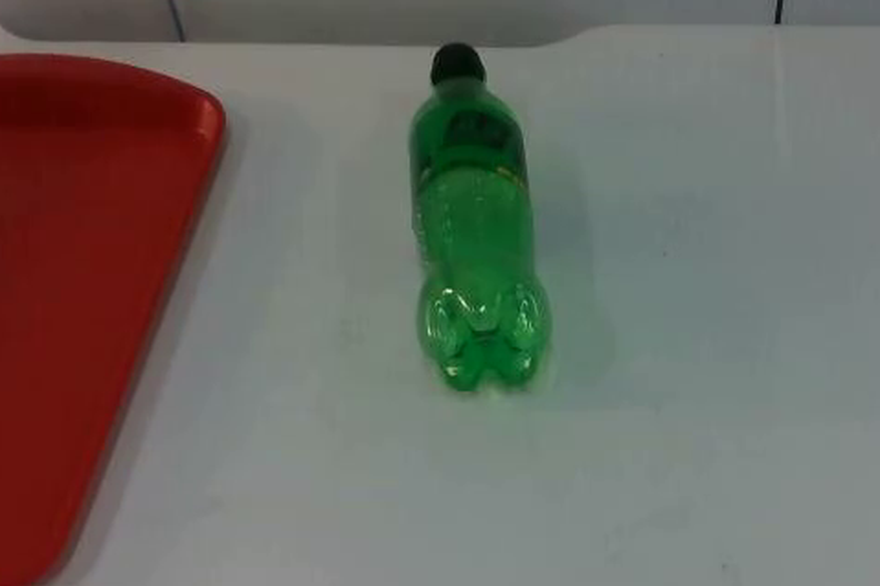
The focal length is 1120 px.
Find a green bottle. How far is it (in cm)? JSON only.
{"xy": [482, 300], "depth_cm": 49.9}
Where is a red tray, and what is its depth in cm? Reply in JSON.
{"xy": [87, 155], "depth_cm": 65.2}
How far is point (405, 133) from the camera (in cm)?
66.2
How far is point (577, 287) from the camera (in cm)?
57.0
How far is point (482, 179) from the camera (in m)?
0.537
